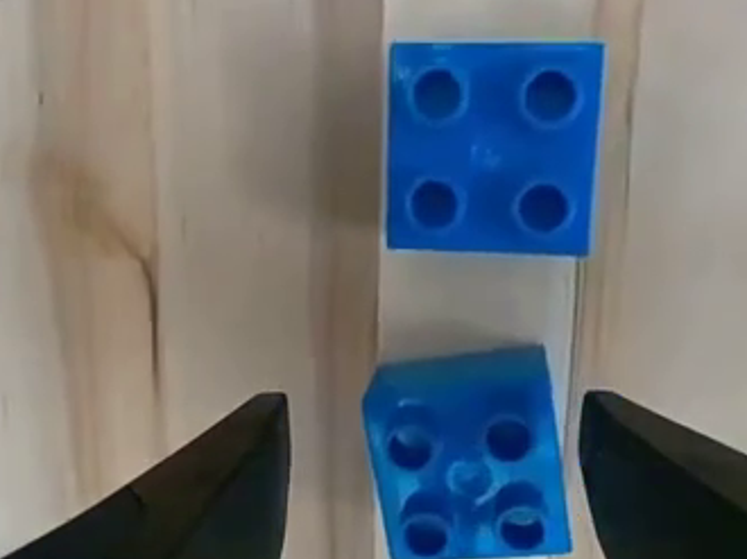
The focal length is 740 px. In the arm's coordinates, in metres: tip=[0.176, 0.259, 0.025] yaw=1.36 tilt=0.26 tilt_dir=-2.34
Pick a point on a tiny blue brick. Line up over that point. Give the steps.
Tiny blue brick: pixel (458, 408)
Going straight down, the gripper lands at: (454, 397)
Offset right in the image ≈ 0.000 m
Offset up in the image ≈ -0.002 m
Image right, in the arm's axes = (cos(yaw), sin(yaw)) = (cos(1.36), sin(1.36)) = (0.209, 0.978)
Image up, in the arm's axes = (-sin(yaw), cos(yaw)) = (-0.978, 0.209)
Move = offset right × image right + offset up × image up = 0.000 × (0.209, 0.978) + (-0.002) × (-0.978, 0.209) = (0.002, 0.000) m
Target = tip + move = (0.176, 0.259) + (0.002, 0.000) = (0.178, 0.259) m
Length of the move = √(0.002² + 0.000²) = 0.002 m
Lined up to begin with (within 0.02 m)? 0.002 < 0.02, so yes
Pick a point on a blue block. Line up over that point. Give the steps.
Blue block: pixel (492, 127)
Going straight down, the gripper lands at: (454, 397)
Offset right in the image ≈ 0.004 m
Offset up in the image ≈ 0.042 m
Image right, in the arm's axes = (cos(yaw), sin(yaw)) = (cos(1.36), sin(1.36)) = (0.209, 0.978)
Image up, in the arm's axes = (-sin(yaw), cos(yaw)) = (-0.978, 0.209)
Move = offset right × image right + offset up × image up = 0.004 × (0.209, 0.978) + 0.042 × (-0.978, 0.209) = (-0.040, 0.013) m
Target = tip + move = (0.176, 0.259) + (-0.040, 0.013) = (0.136, 0.272) m
Length of the move = √((-0.040)² + 0.013²) = 0.042 m
Lined up to begin with (within 0.02 m)? 0.042 ≥ 0.02, so no
